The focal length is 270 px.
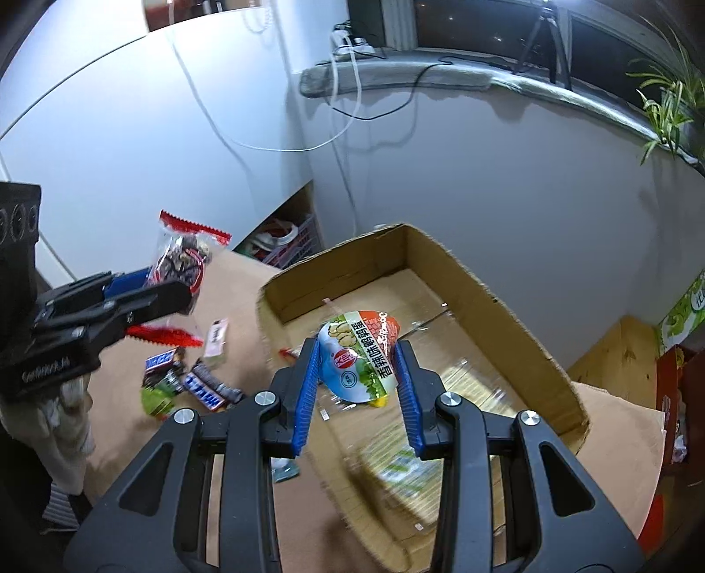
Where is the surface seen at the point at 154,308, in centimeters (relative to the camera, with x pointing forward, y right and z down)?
(11.4, -10.5, 1.6)

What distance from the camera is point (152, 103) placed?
11.40 inches

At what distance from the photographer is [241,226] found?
0.589 meters

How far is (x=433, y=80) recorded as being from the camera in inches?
15.20

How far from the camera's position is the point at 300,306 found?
0.275m

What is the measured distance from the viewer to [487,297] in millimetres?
203

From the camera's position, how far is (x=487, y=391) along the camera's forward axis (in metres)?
0.166

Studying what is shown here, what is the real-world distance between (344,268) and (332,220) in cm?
58.5

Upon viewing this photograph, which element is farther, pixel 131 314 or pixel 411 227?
pixel 411 227

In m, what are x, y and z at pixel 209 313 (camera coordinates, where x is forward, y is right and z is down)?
(0.303, -0.182, 0.043)

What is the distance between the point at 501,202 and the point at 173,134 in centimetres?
65.5

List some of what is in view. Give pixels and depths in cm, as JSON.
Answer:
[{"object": "round egg-snack pack", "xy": [359, 355], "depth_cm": 11.4}, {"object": "cardboard box", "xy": [486, 317], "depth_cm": 21.1}]

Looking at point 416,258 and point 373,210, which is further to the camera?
point 373,210

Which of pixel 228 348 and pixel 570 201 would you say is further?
pixel 570 201

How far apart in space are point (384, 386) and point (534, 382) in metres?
0.148

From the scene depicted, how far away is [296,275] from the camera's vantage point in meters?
0.250

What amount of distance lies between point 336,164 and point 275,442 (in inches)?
27.31

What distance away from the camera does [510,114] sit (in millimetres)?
359
